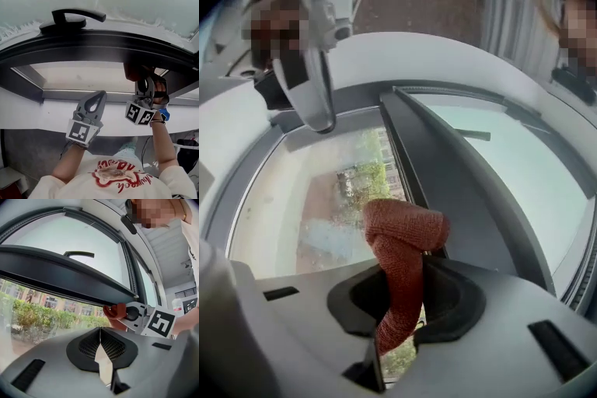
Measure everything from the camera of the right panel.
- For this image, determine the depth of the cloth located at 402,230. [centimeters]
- about 8.0 centimeters
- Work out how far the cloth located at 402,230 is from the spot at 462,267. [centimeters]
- about 4.7 centimeters
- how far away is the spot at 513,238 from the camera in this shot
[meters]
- about 0.082 meters
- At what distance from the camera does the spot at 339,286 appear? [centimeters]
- about 5.3 centimeters
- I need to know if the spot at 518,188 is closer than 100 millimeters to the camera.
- no
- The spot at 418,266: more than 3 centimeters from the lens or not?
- yes
